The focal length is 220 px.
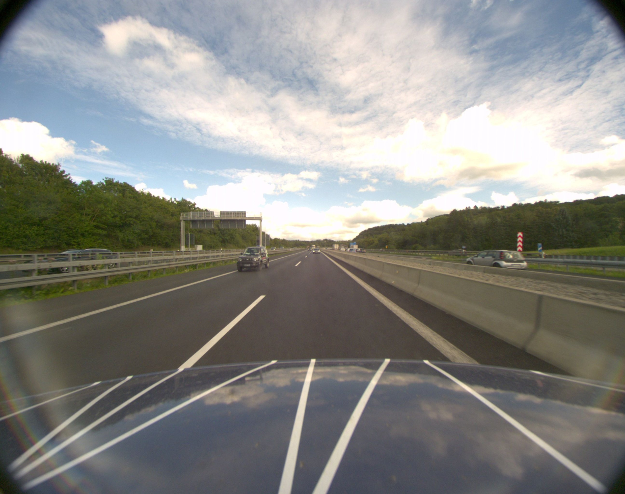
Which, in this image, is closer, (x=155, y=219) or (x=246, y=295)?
(x=246, y=295)

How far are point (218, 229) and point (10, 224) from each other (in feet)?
155

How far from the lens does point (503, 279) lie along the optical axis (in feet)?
21.5

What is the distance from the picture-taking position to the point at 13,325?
5.20m

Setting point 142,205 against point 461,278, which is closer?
point 461,278

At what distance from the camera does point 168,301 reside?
7245 mm

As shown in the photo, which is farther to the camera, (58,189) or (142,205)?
(142,205)

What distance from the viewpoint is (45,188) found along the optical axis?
26.3 meters

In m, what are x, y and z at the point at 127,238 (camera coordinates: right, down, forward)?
(-29.54, -1.72, 34.83)

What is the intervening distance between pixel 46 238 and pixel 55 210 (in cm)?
335

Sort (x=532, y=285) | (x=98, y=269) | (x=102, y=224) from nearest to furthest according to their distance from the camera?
(x=532, y=285) → (x=98, y=269) → (x=102, y=224)

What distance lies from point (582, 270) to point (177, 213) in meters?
65.7

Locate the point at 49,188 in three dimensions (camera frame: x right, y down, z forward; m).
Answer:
(-35.62, -8.14, 29.58)

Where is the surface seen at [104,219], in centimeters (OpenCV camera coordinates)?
(-2886, -419, 3027)

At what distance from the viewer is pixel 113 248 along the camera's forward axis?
3354cm

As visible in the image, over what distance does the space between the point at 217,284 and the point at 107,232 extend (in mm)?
32373

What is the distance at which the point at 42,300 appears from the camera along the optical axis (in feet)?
25.3

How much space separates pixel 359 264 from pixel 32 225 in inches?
1355

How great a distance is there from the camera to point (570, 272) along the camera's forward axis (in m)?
15.9

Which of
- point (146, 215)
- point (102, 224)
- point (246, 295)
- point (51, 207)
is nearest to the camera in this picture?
point (246, 295)

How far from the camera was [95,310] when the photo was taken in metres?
6.41

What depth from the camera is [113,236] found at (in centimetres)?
3423

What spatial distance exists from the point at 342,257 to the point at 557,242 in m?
94.4
